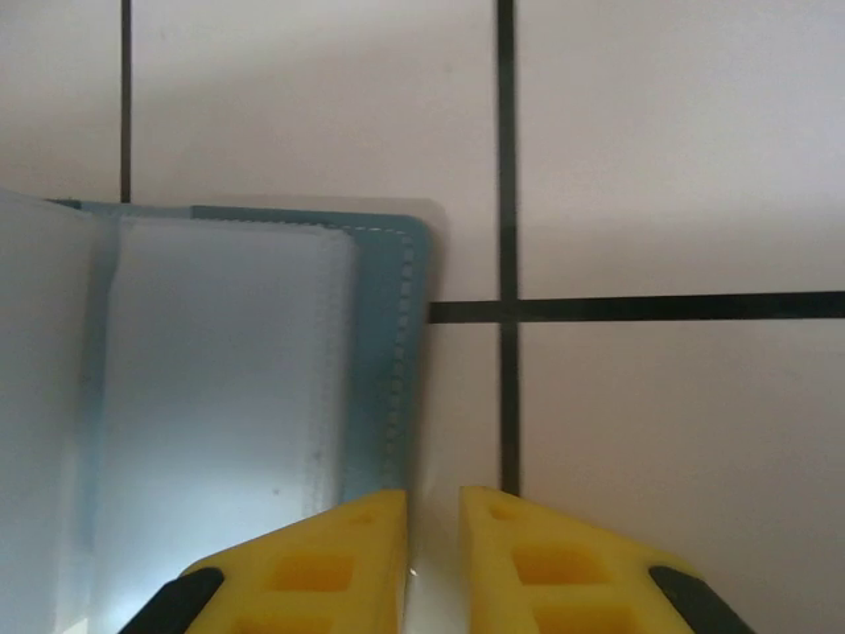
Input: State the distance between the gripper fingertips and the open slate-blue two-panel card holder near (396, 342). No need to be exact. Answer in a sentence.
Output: Measured from the fingertips, the open slate-blue two-panel card holder near (396, 342) is 3 cm away.
